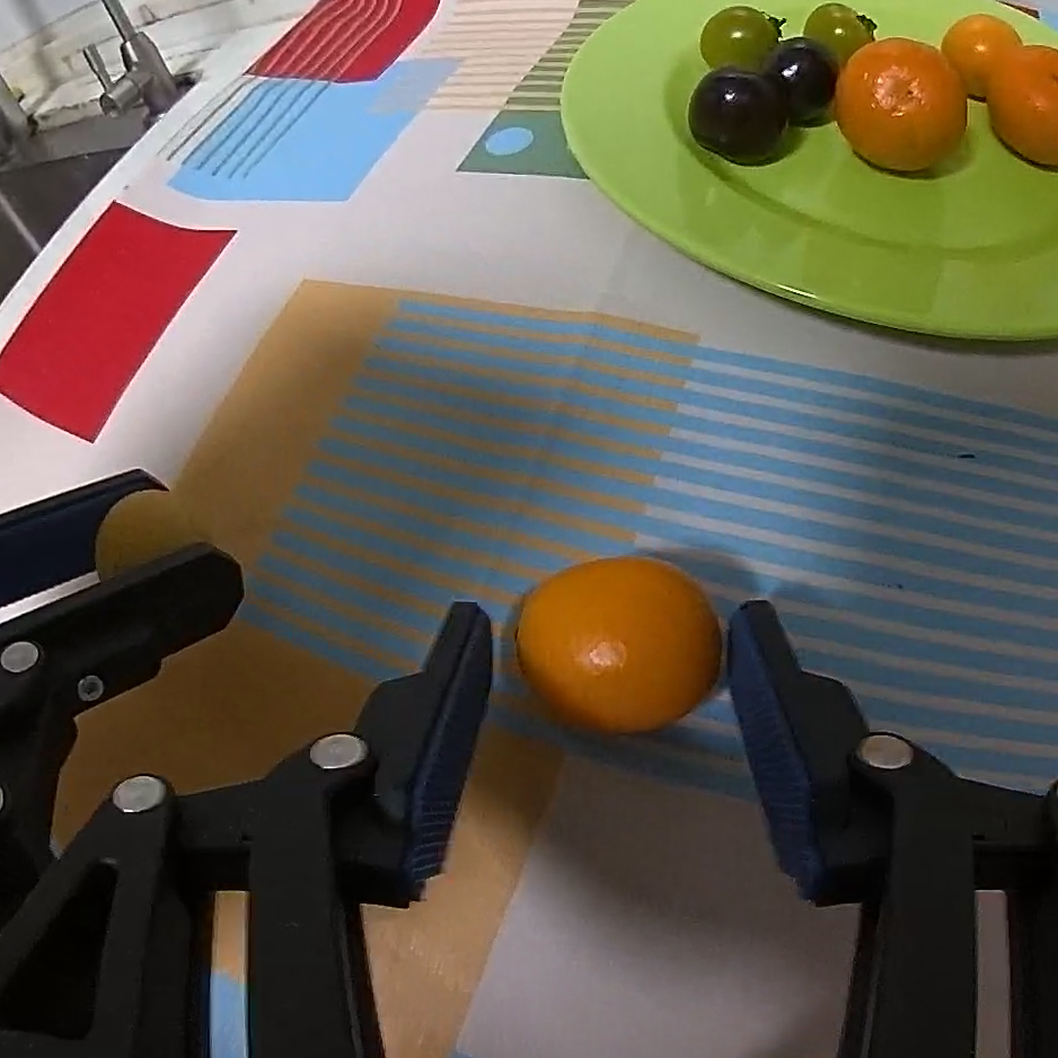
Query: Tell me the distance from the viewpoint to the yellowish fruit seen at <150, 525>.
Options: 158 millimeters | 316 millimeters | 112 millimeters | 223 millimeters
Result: 112 millimeters
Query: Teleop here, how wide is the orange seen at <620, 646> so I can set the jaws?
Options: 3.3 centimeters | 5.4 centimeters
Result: 3.3 centimeters
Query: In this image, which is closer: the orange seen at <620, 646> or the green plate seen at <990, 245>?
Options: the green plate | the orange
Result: the orange
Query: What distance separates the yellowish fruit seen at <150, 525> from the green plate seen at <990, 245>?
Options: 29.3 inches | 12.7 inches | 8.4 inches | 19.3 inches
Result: 8.4 inches
